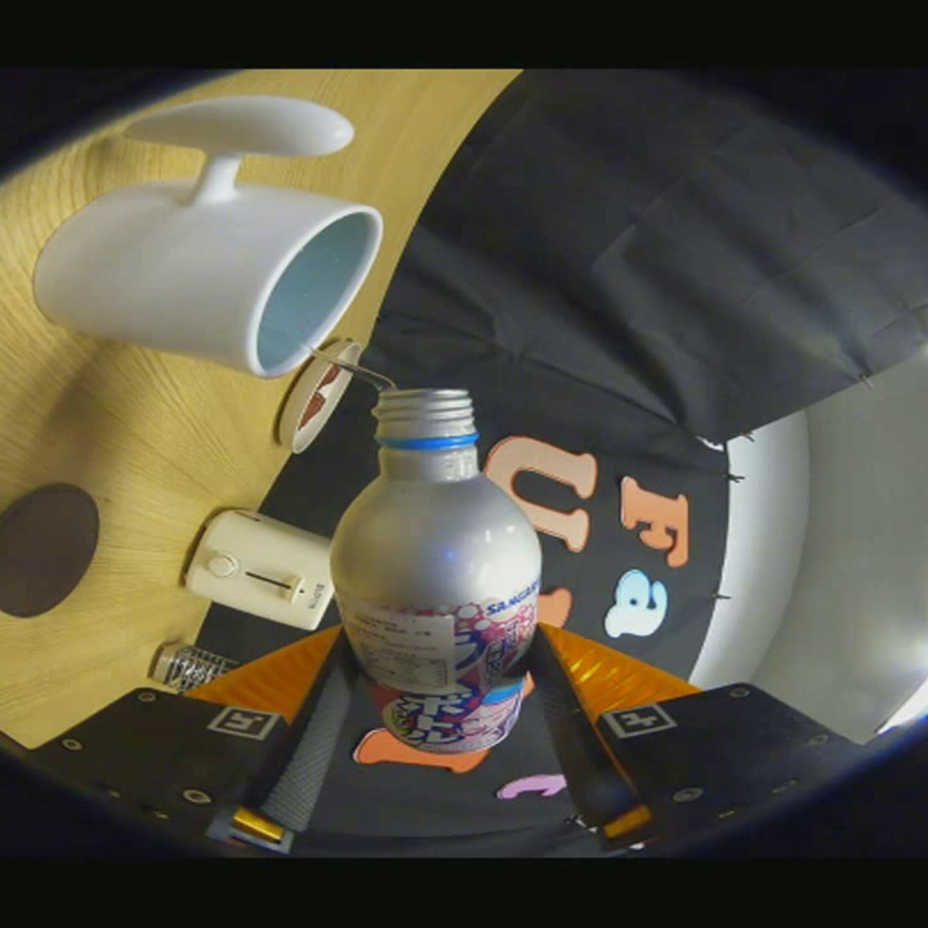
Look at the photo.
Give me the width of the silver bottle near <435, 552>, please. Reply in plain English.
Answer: About 2.2 inches.
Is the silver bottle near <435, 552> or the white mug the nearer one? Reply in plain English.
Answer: the white mug
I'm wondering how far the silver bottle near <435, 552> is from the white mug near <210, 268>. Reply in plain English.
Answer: Close to 3.5 inches.
